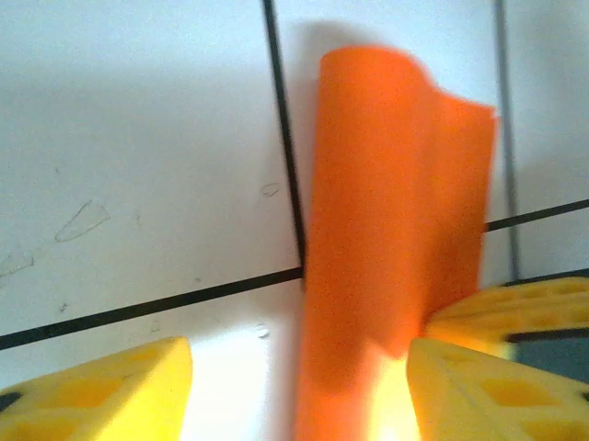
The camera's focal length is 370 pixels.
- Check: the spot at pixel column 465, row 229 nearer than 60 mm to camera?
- no
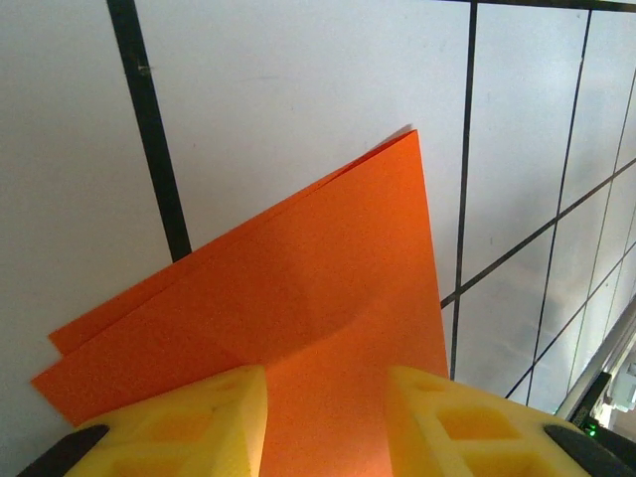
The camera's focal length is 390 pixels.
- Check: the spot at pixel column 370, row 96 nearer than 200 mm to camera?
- yes
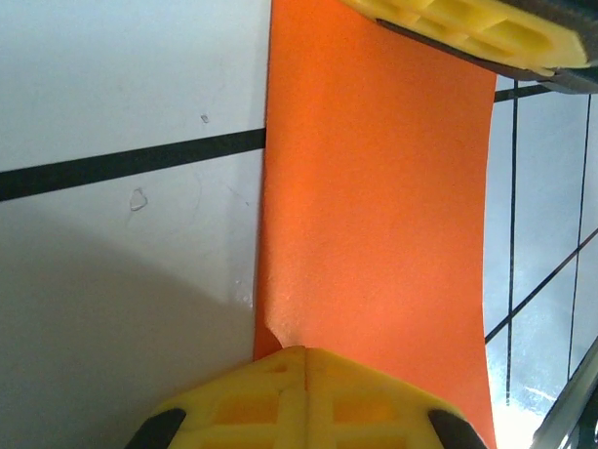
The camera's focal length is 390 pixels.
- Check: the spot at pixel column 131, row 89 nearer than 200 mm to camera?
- yes
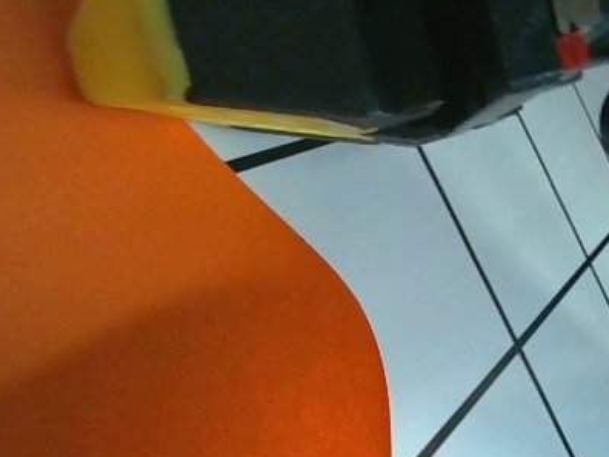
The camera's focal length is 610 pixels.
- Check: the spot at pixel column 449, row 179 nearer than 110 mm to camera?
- no
